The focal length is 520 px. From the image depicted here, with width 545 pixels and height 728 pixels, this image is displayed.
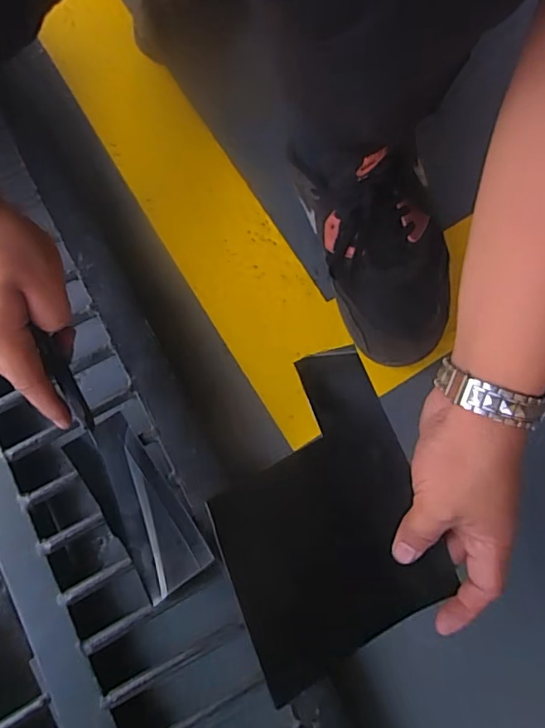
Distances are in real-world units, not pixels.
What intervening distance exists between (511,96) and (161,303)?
31.8 cm

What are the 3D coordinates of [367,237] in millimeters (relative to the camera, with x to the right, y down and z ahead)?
(79, -105, 437)

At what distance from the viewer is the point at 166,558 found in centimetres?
41.4

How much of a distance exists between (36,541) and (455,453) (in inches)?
13.14

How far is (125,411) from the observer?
44.6cm

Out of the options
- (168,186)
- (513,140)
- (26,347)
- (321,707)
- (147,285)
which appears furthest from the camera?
(168,186)

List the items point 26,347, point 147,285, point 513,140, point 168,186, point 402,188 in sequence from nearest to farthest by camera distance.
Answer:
point 513,140 < point 26,347 < point 402,188 < point 147,285 < point 168,186

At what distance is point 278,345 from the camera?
0.50 meters

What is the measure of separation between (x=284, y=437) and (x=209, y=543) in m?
0.12

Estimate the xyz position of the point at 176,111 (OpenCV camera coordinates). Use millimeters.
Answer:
(-103, -270, 561)

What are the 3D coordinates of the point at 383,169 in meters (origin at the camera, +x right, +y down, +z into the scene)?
(0.088, -0.153, 0.414)

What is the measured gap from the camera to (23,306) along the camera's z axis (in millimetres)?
323

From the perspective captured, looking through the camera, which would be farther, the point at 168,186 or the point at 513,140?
the point at 168,186

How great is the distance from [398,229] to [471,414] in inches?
8.02

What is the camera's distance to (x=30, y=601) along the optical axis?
1.369 ft

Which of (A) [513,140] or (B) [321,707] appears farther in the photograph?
(B) [321,707]

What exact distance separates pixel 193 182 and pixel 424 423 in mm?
355

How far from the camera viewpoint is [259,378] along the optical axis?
1.620 feet

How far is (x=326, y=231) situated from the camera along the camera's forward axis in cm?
45.8

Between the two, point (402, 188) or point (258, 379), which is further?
point (258, 379)

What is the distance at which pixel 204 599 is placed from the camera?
43.8 cm

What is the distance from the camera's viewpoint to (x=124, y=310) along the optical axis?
18.50 inches

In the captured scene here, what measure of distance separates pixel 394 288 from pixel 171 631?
1.113 ft
